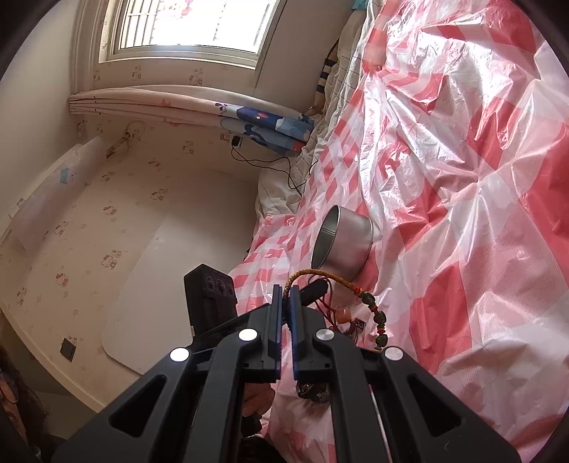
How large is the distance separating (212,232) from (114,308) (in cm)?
66.4

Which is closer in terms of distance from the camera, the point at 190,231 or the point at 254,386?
the point at 254,386

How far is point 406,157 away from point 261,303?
50.5cm

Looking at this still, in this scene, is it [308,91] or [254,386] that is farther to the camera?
[308,91]

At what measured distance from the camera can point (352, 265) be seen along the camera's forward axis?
0.844 feet

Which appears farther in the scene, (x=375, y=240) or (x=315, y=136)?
(x=315, y=136)

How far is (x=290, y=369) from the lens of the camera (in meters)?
0.307

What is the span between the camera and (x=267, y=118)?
3.068 feet

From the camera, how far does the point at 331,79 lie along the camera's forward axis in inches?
29.48

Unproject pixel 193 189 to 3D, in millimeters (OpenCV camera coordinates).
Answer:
(-597, -320, 1310)

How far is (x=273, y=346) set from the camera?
0.076 m

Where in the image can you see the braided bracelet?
(370, 306)

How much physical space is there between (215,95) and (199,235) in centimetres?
76.6

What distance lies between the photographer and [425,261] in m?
0.133

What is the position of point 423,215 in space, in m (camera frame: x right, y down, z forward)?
(0.122, -0.021, 0.166)

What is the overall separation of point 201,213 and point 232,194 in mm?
260

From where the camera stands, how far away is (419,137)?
0.610 feet

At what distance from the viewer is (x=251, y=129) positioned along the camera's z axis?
0.963 metres
